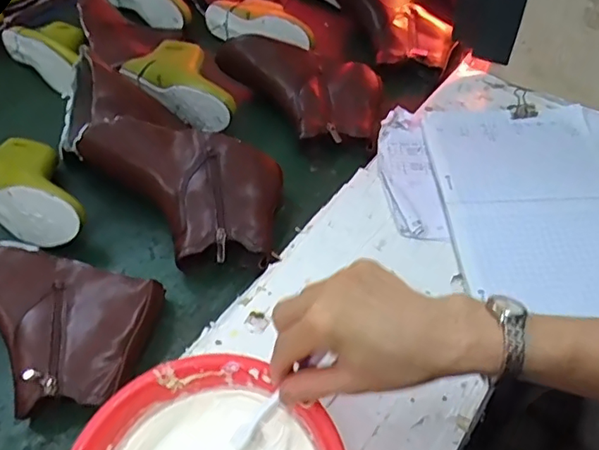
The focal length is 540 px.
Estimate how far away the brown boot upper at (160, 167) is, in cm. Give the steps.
Edges: (66, 114), (273, 239)
Real size ≈ 29.3 cm
Size in the image = √((273 - 66)² + (239 - 114)²) = 242 px
Distance = focal length · real size / size in the image = 540 · 29.3 / 242 = 65.4 cm
